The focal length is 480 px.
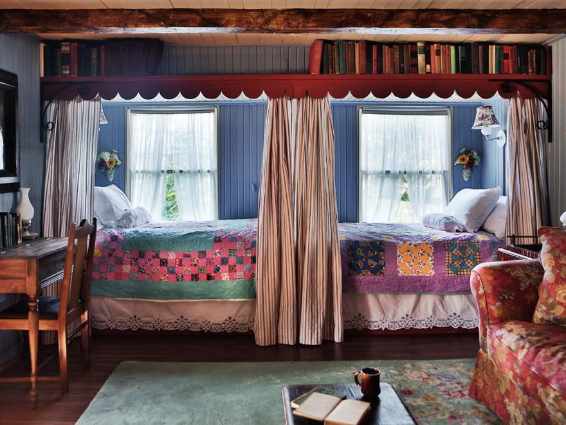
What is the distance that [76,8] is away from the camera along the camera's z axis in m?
3.36

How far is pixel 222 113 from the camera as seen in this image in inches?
224

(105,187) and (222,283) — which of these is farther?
(105,187)

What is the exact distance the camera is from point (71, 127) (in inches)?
156

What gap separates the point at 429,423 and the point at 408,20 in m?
2.63

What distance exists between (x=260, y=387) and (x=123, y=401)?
0.84 m

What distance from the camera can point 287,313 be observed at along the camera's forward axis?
391 cm

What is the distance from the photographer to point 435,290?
4.13 meters

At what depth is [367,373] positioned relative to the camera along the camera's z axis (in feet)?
6.49

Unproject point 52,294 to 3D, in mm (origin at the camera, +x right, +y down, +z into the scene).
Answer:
(-1864, 663, 3818)

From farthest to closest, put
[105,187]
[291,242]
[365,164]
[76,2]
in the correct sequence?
[365,164] > [105,187] > [291,242] > [76,2]

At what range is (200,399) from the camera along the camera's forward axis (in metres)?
2.88

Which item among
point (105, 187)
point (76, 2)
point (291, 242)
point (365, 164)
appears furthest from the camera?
point (365, 164)

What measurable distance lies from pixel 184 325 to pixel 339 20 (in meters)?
2.74

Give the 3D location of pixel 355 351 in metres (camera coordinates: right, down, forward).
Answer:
(0.56, 1.08, 3.73)

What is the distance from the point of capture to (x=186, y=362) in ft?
11.4

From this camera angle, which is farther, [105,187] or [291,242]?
[105,187]

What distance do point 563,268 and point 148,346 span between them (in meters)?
2.97

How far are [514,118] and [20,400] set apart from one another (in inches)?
167

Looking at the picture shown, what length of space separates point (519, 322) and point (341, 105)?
3.75 meters

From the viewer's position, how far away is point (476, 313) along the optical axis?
13.6 ft

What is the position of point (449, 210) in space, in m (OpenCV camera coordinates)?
(1.83, -0.02, 5.31)

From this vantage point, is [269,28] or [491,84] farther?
[491,84]
